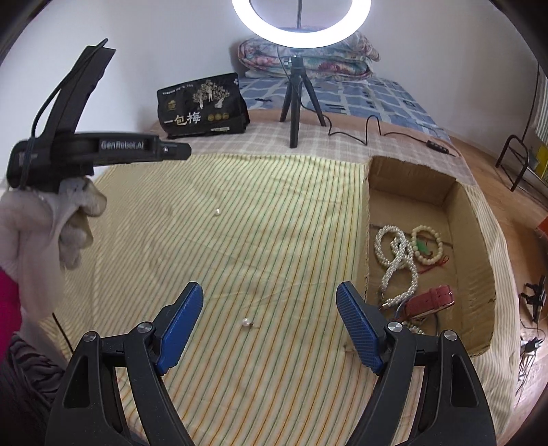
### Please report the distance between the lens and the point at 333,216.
0.284 metres

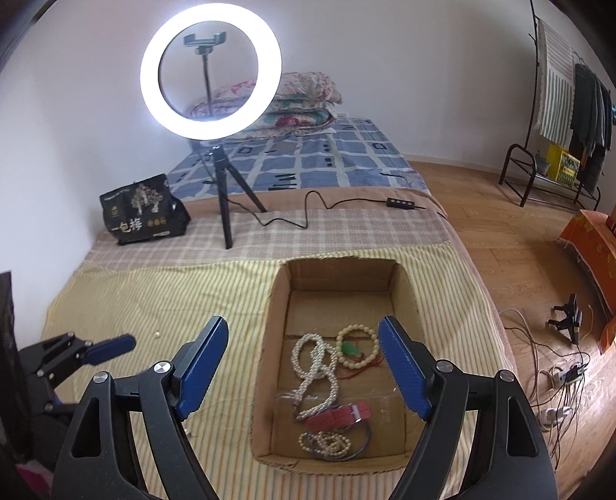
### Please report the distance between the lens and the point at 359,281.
0.339 metres

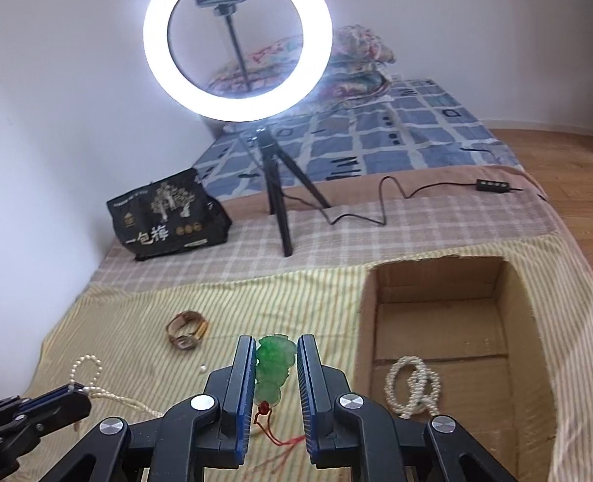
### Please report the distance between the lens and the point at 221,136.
1.242 metres

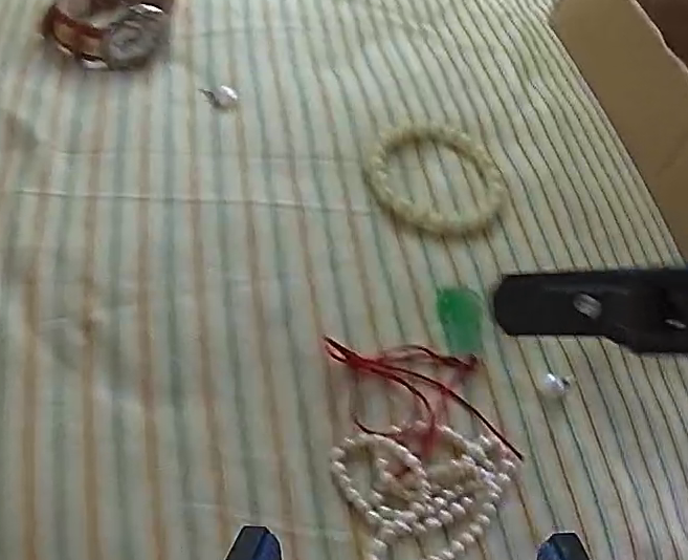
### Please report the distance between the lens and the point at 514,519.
0.187 metres

